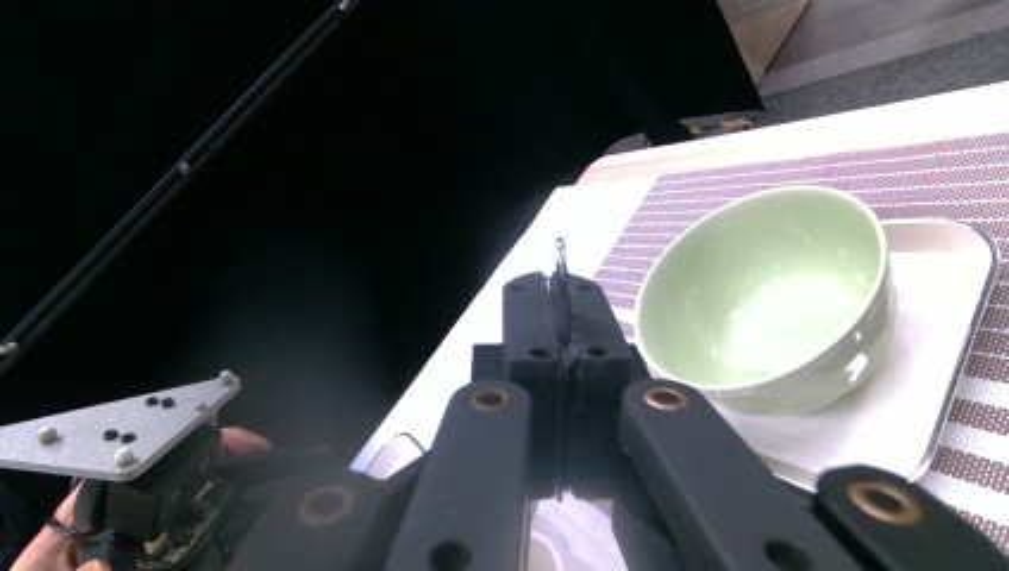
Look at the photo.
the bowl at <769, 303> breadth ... 12 cm
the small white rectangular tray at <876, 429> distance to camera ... 23 cm
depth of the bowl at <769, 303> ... 29 cm
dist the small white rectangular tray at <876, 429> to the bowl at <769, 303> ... 9 cm
